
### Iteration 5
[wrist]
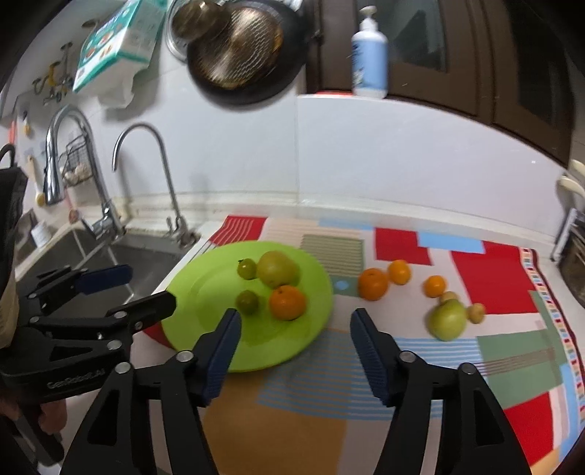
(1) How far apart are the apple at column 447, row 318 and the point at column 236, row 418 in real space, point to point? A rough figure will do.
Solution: 24 cm
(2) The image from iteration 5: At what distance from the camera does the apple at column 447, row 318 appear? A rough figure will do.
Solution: 20 cm
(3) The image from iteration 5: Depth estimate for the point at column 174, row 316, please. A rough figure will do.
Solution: 24 cm

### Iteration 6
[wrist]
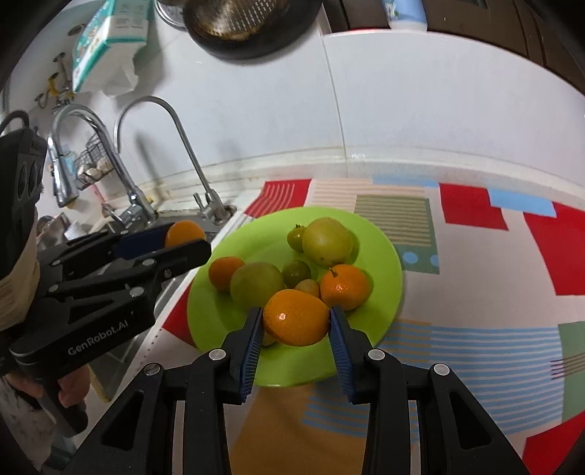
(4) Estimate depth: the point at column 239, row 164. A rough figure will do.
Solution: 41 cm
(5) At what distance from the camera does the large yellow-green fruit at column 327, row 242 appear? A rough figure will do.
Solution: 21 cm
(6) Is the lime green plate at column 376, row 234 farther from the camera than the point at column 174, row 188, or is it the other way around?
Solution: the point at column 174, row 188
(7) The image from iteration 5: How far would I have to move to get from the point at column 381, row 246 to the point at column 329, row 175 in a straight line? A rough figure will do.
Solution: 16 cm
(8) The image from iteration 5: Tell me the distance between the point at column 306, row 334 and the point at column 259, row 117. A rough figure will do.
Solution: 36 cm
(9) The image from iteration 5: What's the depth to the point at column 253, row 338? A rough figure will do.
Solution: 23 cm
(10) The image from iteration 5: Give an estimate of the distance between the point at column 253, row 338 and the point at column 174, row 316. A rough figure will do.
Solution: 10 cm
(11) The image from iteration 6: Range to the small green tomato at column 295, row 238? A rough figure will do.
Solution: 25 cm
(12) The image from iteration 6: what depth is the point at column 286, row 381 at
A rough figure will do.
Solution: 14 cm
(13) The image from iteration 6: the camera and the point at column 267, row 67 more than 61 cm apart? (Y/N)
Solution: N
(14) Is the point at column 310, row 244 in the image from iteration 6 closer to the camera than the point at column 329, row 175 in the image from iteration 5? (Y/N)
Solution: Y
